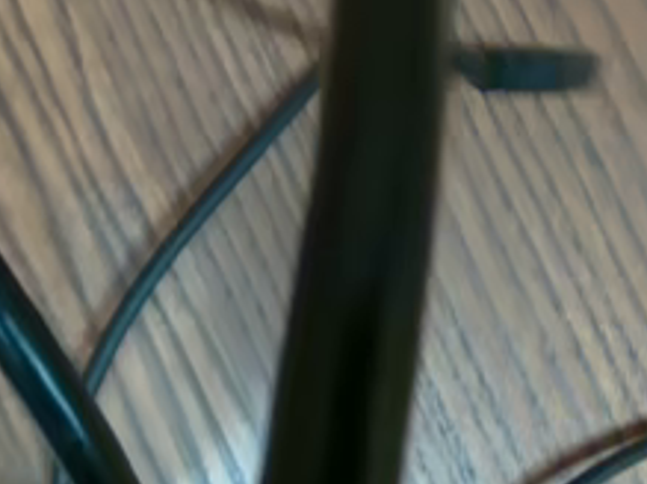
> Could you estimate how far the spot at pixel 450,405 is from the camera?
8 inches.
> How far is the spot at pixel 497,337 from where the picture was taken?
8 inches.
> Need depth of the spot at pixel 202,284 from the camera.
7 inches.
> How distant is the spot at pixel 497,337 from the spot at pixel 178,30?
4 inches.
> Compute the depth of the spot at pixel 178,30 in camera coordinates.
8 inches.
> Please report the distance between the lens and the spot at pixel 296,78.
8 inches.
